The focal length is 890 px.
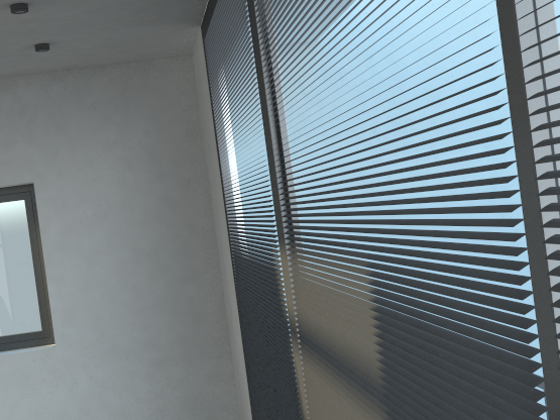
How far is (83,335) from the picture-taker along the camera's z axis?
5.81m

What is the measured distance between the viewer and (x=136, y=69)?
588 centimetres

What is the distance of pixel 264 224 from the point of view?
354 centimetres

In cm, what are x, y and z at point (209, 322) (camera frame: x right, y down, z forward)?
(-47, 75, 594)

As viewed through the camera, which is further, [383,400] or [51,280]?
[51,280]

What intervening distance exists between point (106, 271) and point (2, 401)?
109 centimetres

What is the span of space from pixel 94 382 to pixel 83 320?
16.3 inches

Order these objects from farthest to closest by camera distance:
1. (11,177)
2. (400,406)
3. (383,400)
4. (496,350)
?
(11,177)
(383,400)
(400,406)
(496,350)

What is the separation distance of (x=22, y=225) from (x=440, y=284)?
15.9 ft

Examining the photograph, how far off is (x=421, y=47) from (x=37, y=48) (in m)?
3.78

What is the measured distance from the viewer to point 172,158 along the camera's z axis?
591 cm

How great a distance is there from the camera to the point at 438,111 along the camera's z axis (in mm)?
1465

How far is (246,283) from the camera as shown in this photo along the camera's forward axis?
14.6 ft

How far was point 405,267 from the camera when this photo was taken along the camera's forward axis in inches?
69.4

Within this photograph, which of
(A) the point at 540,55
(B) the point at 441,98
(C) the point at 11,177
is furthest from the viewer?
(C) the point at 11,177

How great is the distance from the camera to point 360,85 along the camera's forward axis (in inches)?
75.3

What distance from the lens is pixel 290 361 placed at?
3.27 m

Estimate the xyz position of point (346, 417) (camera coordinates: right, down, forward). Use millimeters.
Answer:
(174, 545, 2364)

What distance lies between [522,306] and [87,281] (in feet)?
16.1

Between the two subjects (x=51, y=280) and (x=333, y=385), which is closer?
(x=333, y=385)

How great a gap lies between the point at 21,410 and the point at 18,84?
2.14m

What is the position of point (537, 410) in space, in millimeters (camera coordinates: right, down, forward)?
(325, 255, 1162)

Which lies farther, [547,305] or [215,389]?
[215,389]
